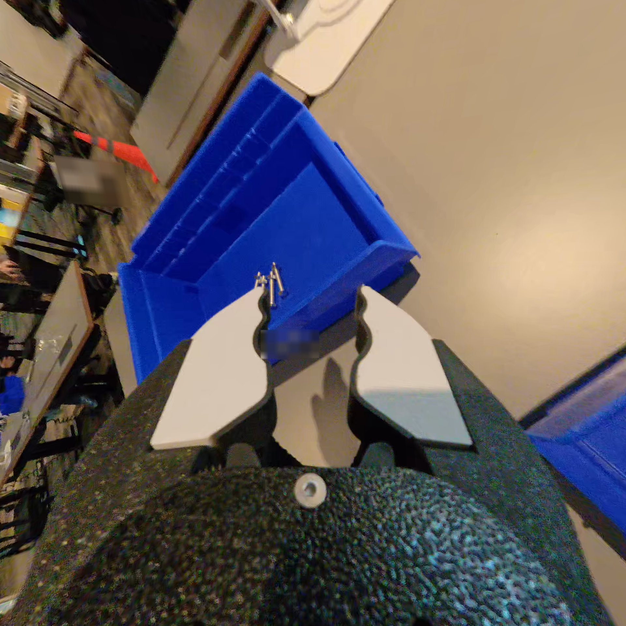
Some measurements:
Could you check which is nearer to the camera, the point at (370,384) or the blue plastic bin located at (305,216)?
point at (370,384)

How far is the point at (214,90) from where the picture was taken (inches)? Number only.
51.4

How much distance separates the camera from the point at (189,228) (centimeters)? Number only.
33.5

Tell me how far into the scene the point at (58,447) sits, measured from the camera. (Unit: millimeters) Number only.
2957

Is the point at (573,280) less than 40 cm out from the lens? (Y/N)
Y

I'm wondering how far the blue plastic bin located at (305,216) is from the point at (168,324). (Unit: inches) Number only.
8.7

